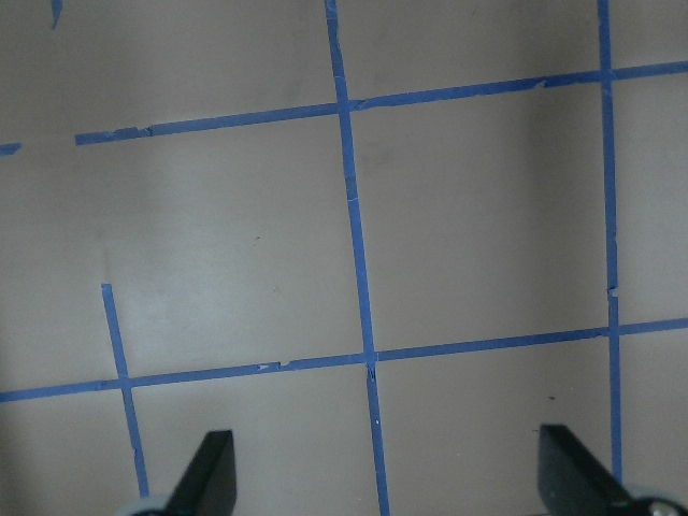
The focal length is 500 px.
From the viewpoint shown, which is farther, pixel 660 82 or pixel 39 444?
pixel 39 444

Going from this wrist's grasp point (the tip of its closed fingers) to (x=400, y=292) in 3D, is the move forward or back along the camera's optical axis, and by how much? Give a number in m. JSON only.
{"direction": "forward", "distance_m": 0.323}

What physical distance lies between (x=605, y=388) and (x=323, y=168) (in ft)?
1.156

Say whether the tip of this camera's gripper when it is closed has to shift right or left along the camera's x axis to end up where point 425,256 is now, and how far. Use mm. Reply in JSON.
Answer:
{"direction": "right", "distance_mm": 63}

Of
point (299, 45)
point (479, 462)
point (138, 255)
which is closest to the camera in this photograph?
point (299, 45)

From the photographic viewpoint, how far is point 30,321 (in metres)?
0.491

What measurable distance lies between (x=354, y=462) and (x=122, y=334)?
0.266 m

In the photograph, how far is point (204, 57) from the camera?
45.0 centimetres

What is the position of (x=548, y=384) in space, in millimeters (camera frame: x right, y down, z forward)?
(201, 125, 495)

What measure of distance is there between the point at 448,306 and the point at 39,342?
1.331 feet

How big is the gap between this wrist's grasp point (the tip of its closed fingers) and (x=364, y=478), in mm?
394

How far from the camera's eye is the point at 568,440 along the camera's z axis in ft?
0.432

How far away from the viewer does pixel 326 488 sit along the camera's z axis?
517mm

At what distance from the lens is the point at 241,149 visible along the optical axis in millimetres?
463

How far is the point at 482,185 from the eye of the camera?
0.465 metres

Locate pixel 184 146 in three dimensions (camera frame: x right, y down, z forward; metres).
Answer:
(-0.150, -0.103, 0.463)

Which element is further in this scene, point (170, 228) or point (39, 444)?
point (39, 444)

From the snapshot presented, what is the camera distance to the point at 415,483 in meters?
0.515

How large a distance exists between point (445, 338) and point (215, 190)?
0.262 m

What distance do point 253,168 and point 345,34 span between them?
0.145 metres

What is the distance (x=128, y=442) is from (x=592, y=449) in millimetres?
473

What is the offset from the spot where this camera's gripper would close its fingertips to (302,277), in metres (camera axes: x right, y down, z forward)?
(-0.054, -0.039, 0.321)

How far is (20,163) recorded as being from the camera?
46.7 centimetres

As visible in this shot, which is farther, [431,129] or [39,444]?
[39,444]

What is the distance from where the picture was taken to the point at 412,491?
516mm

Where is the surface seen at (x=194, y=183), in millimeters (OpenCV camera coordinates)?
(-142, -70, 468)

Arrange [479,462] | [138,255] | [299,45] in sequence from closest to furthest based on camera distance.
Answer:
[299,45] < [138,255] < [479,462]
